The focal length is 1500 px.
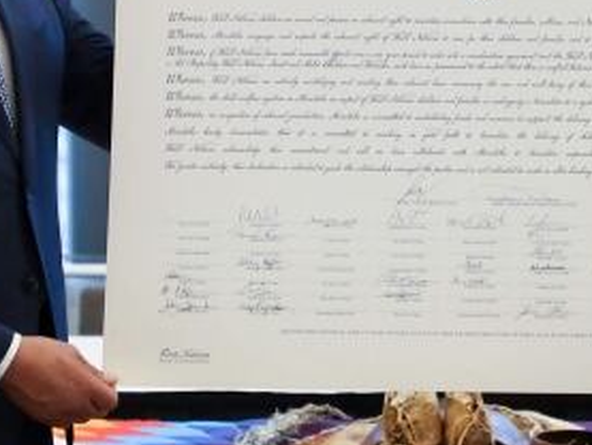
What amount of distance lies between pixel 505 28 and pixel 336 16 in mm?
213

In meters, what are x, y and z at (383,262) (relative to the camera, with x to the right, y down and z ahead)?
(0.11, 0.05, 1.88)

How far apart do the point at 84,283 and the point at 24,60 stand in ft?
10.9

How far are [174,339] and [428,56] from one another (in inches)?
18.6

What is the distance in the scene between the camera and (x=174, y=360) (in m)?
1.90

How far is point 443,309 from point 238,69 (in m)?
0.39

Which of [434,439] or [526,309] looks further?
[434,439]

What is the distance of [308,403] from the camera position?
277 centimetres

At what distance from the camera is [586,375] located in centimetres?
185

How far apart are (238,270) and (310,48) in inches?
11.5

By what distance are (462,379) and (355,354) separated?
0.14m

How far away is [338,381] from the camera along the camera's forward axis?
6.19 feet

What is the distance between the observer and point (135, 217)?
190cm

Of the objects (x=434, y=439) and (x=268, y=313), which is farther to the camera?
(x=434, y=439)

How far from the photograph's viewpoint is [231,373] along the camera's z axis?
1.90 m

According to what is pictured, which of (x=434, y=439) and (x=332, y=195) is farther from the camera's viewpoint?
(x=434, y=439)

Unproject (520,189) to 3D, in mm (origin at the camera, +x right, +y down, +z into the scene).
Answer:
(278, -41, 1855)

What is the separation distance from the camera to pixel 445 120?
6.14ft

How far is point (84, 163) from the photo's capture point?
5.26 metres

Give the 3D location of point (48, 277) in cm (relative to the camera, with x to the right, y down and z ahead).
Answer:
(-30, 6, 186)

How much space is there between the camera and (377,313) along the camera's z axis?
1.88 m
